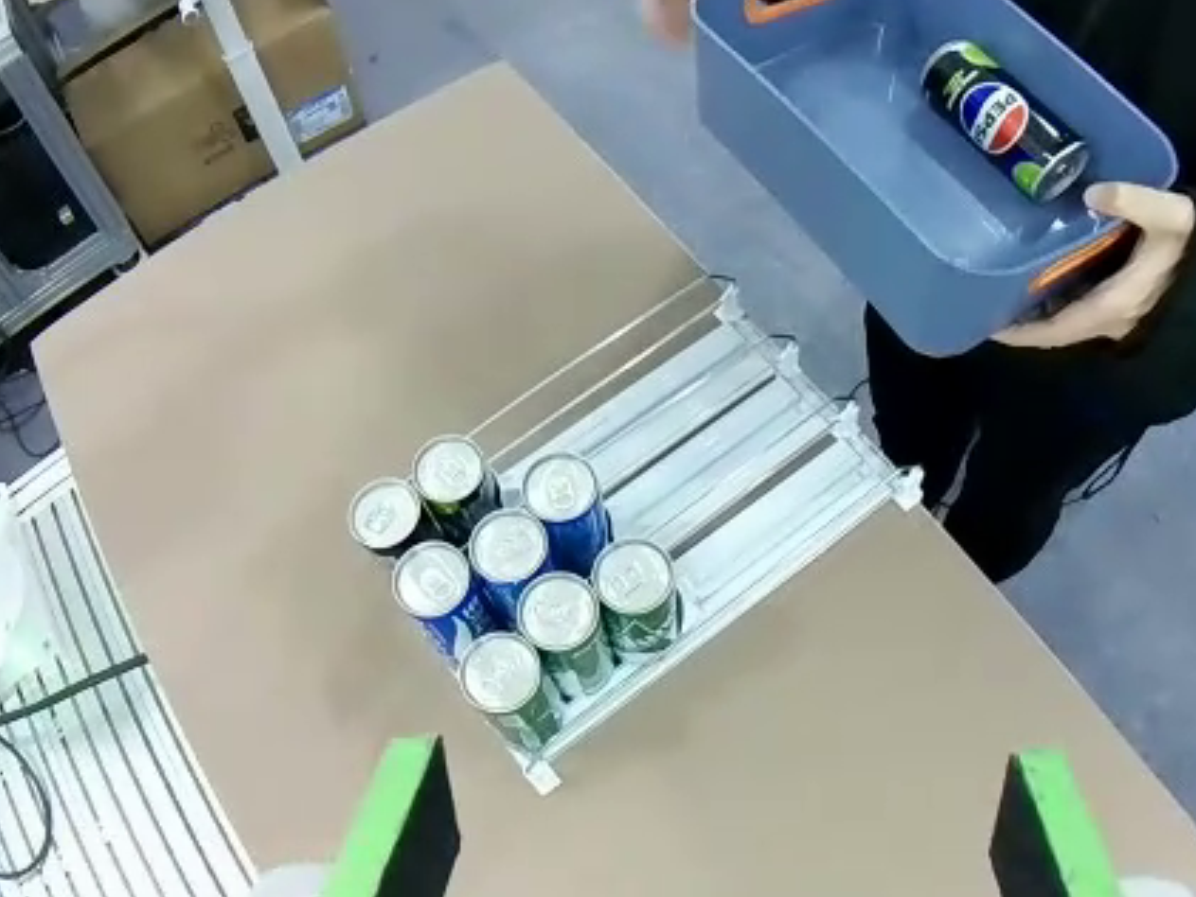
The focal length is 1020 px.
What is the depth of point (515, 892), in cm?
68.9
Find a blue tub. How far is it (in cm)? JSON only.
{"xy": [813, 55], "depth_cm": 67.1}
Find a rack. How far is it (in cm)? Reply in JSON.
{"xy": [720, 452], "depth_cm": 83.1}
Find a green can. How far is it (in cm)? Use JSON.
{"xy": [561, 623], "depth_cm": 62.8}
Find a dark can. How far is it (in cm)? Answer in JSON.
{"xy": [972, 92], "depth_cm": 60.7}
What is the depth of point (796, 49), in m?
0.665
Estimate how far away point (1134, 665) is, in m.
1.679
